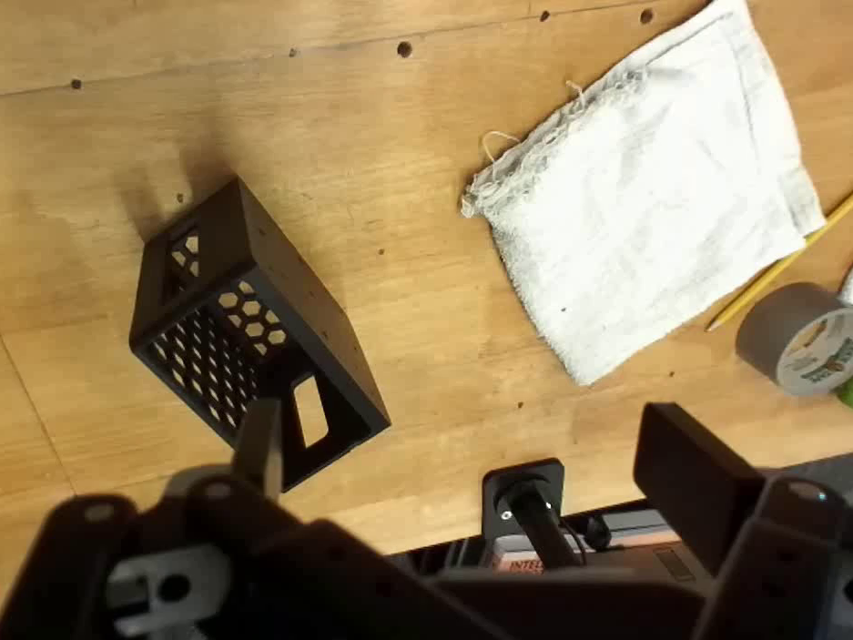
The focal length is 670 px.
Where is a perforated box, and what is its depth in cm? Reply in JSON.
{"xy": [241, 329], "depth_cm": 47.7}
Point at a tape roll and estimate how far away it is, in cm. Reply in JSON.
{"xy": [807, 335], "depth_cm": 53.8}
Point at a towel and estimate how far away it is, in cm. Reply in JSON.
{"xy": [649, 197], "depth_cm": 48.0}
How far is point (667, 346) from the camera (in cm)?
57.2
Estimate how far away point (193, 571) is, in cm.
11.2
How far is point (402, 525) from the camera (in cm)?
62.4
